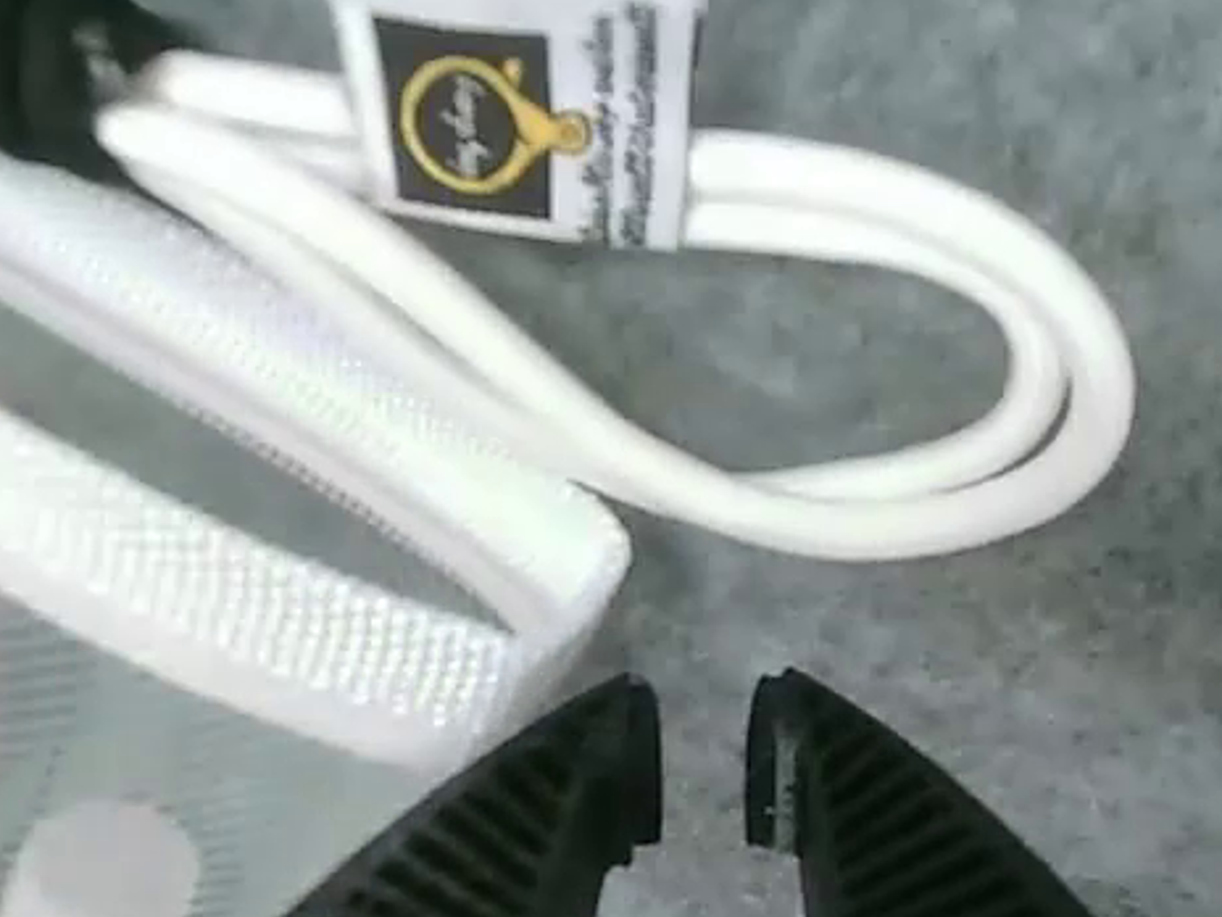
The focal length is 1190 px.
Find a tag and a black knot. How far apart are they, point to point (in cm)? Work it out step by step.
Tag: pixel (520, 77), depth ≈ 10.4 cm
Black knot: pixel (22, 40), depth ≈ 11.0 cm
Offset in the image plane ≈ 4.8 cm
Depth offset = 11.0 − 10.4 = 0.6 cm
Distance = √(offset in the image plane² + depth offset²) = √(4.8² + 0.6²) = 4.8 cm
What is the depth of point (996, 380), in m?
0.127
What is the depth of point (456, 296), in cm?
11.5
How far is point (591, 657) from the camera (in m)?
0.144
